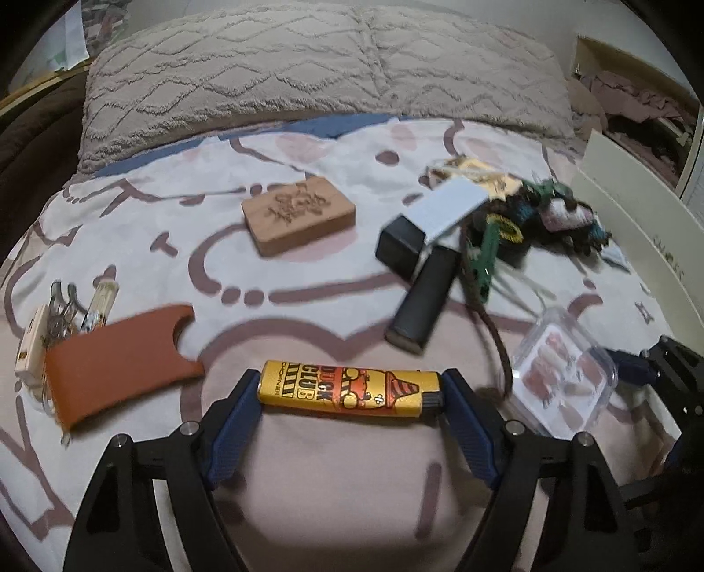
Quick one: depth of the spot at pixel (167, 260), in inches? Just the number.

6.4

how far apart the spot at pixel (300, 276) and the spot at pixel (522, 493)
In inches, please. Just the number.

5.9

Less than 2.8 inches between the lens and the spot at pixel (515, 290)?

no

Which one is less deep in the scene, the spot at pixel (463, 360) or the spot at pixel (522, 493)?

spot at pixel (522, 493)

How far away from the viewer does the spot at pixel (300, 276) sit, in inches? Just the number.

6.3

For the log: distance between the spot at pixel (463, 360) and the spot at pixel (167, 260), in inches? Just the number.

8.0

How far from the camera would you say the spot at pixel (491, 317) is, in inches? Just the number.

5.6

What's the camera depth reading for the spot at pixel (221, 267), in inches? Just the number.

6.3

